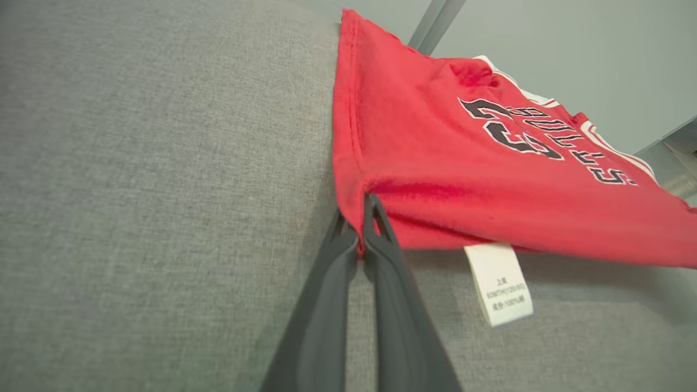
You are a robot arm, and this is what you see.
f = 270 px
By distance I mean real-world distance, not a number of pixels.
Question: Tell me how far it is between the point at (262, 53) and the point at (210, 146). No need to be exact.
Answer: 105 mm

Question: Could you estimate how far the point at (117, 206) is from the camera? No need to be exact.
Answer: 109 mm

Question: What depth would a depth sensor at the camera report for the point at (591, 293)? No need to be exact.
Answer: 191 mm

Question: Does the point at (550, 190) appear closer to the camera than the point at (262, 53) in this picture? True or false?
Answer: True

Question: between the point at (252, 165) and the point at (419, 120) which is further from camera
Answer: The point at (419, 120)

Question: What is the distance between the point at (419, 120) and the point at (591, 293), measured point to point? No need to be exact.
Answer: 182 mm

